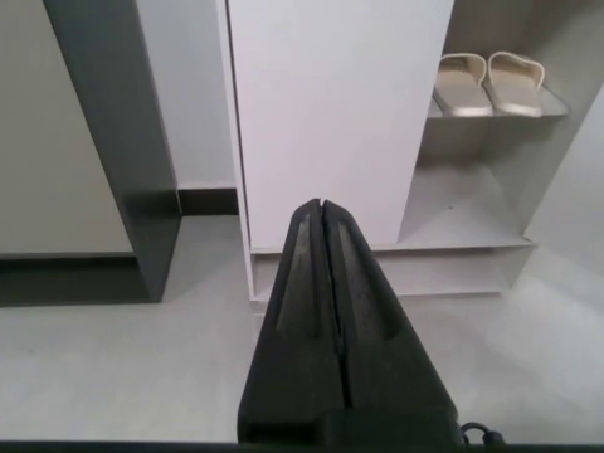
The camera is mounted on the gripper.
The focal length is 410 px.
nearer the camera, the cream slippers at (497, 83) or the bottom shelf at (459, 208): the cream slippers
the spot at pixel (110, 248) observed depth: 0.64 m
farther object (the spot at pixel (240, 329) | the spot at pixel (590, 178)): the spot at pixel (240, 329)
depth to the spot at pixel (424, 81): 0.50 m
